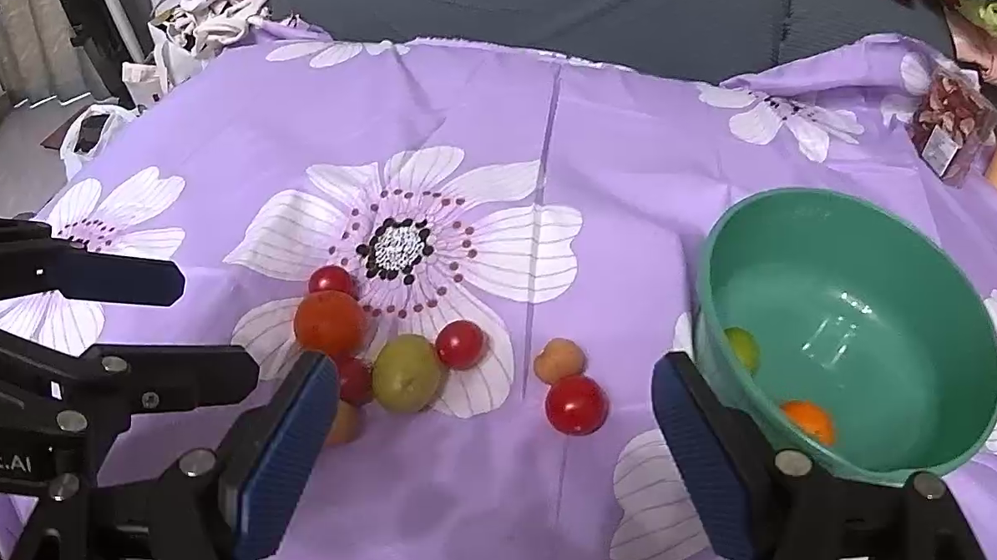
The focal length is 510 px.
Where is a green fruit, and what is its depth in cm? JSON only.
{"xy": [407, 371], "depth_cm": 24.7}
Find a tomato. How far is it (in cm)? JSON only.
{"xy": [574, 405], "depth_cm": 24.2}
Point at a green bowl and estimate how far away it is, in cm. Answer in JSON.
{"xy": [857, 311], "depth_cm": 29.2}
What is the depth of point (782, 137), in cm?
45.7
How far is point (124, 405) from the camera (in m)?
0.089
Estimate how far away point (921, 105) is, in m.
0.482
